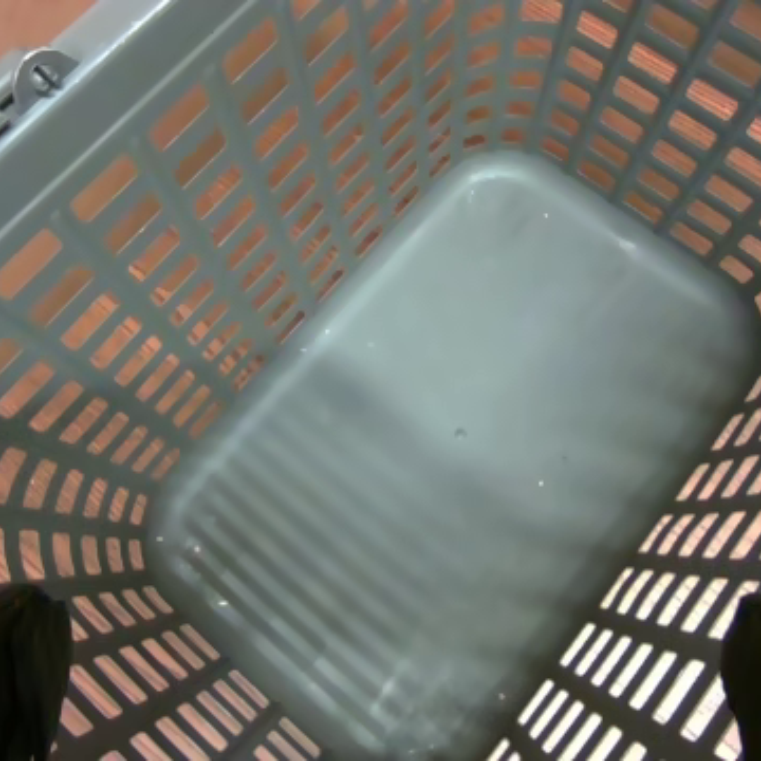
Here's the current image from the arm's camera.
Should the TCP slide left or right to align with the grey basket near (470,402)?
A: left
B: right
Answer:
B
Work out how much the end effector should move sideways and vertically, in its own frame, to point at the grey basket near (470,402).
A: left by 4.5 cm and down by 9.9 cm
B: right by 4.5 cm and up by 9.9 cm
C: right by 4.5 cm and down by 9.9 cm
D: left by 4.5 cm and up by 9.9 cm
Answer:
C
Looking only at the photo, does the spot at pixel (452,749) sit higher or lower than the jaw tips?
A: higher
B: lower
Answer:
B
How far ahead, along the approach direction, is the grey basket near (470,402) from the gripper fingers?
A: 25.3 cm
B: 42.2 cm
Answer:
A
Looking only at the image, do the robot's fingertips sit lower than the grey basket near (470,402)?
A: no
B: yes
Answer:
B
